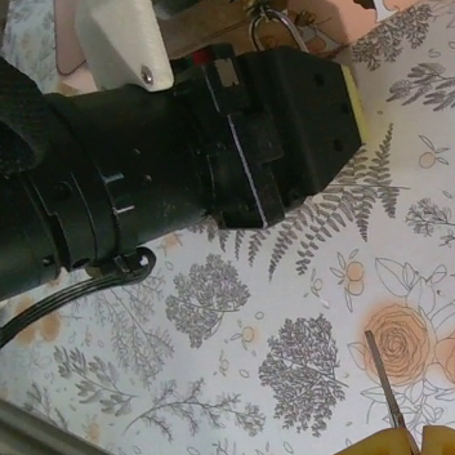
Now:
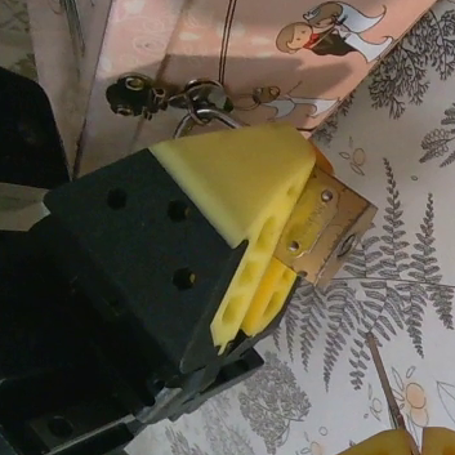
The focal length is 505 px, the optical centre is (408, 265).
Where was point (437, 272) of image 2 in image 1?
[388, 178]
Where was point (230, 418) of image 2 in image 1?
[150, 322]
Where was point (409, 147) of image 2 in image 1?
[379, 91]
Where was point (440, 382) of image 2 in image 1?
[378, 258]
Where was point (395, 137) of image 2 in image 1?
[369, 83]
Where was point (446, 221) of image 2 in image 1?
[401, 142]
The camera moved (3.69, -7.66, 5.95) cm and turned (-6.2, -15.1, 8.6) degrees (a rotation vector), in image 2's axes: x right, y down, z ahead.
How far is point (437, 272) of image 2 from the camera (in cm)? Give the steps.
In image 1: (388, 178)
Lens distortion: small
With the camera's turn undone = (388, 178) rotated by (6.2, 15.1, -8.6) degrees = (506, 112)
Disparity in y = 112 - 272 = -160 px
Pixels from centre = 112 - 265 = -153 px
Depth = (focal length · move down - pixels from centre · move ahead) / disparity = (505 · (-7.66) - (-153) · 5.95) / (-160) = (-3868.3 - (-910.35)) / (-160) = -2957.95 / (-160) = 18.5 cm
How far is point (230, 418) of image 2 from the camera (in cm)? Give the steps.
In image 1: (150, 322)
Lens distortion: small
With the camera's turn undone = (150, 322) rotated by (6.2, 15.1, -8.6) degrees = (308, 289)
Disparity in y = 289 - 418 = -129 px
Pixels from centre = 289 - 265 = 24 px
Depth = (focal length · move down - pixels from centre · move ahead) / disparity = (505 · (-7.66) - 24 · 5.95) / (-129) = (-3868.3 - 142.8) / (-129) = -4011.1 / (-129) = 31.1 cm
